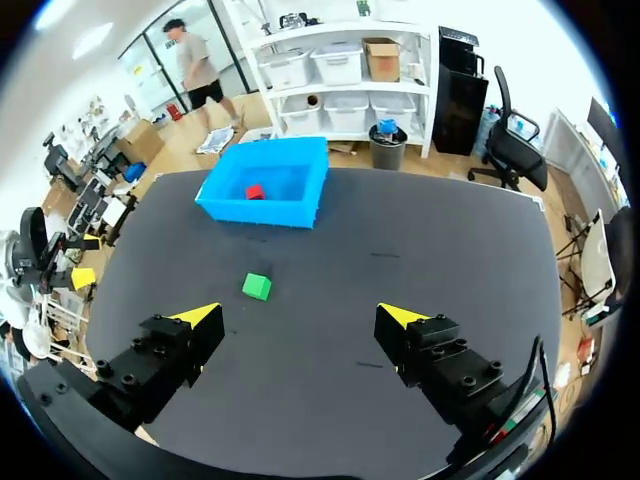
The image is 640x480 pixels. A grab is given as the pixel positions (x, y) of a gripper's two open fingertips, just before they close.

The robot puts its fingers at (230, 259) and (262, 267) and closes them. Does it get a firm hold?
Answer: No

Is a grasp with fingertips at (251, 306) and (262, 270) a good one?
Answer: Yes

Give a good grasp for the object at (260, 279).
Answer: [[242, 283], [278, 295]]

